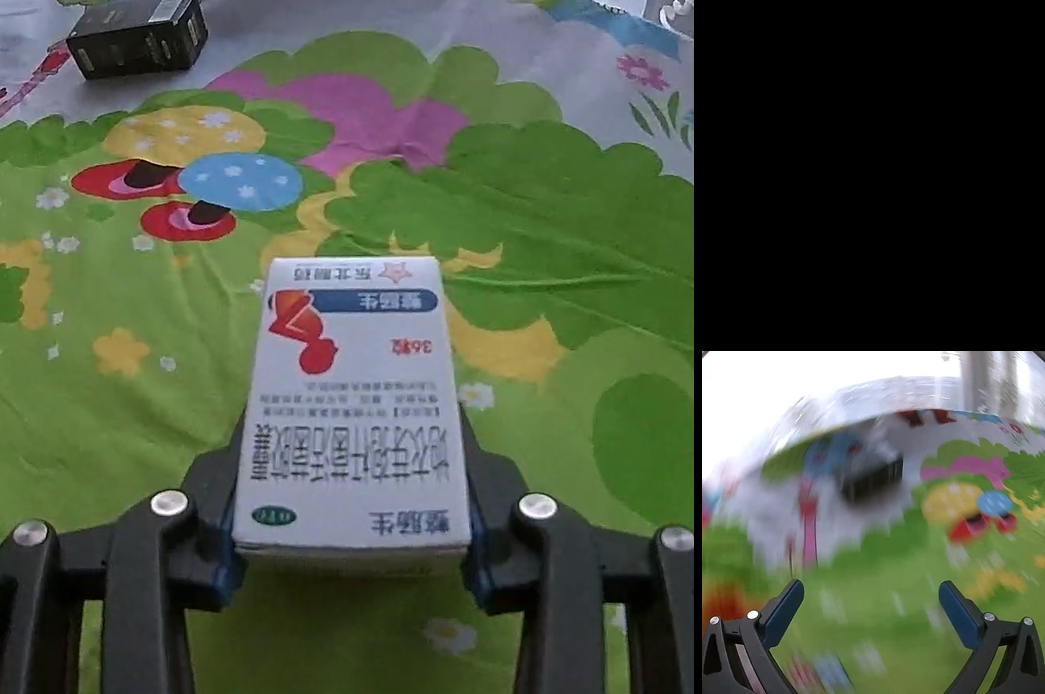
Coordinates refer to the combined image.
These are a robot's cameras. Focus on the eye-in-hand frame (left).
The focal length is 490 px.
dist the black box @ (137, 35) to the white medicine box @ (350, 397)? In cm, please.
26.1 cm
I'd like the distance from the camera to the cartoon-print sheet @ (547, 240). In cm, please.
17.0 cm
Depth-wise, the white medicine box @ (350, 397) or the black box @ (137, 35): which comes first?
the white medicine box
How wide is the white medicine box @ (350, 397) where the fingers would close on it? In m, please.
0.042 m
